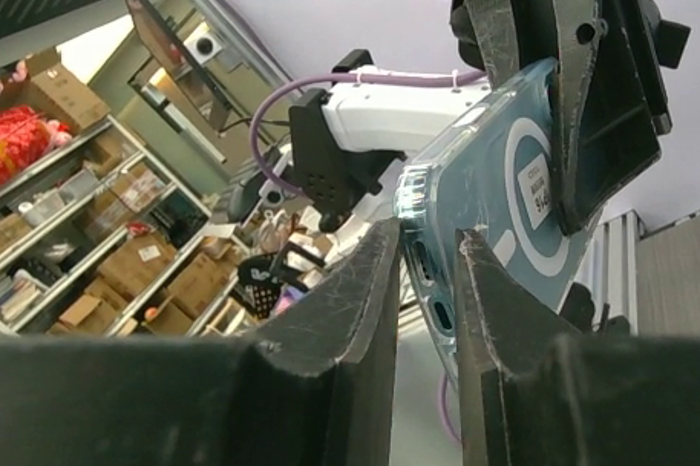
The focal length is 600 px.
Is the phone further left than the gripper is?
No
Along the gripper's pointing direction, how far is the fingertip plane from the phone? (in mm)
Measured along the approach axis, the fingertips are short of the phone by 25 mm.
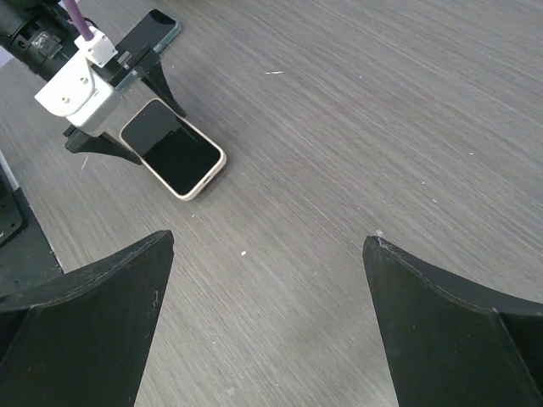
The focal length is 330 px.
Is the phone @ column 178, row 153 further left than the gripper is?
Yes
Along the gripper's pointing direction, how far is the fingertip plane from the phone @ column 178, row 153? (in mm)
Measured along the approach axis, the fingertips are short of the phone @ column 178, row 153 by 219 mm.
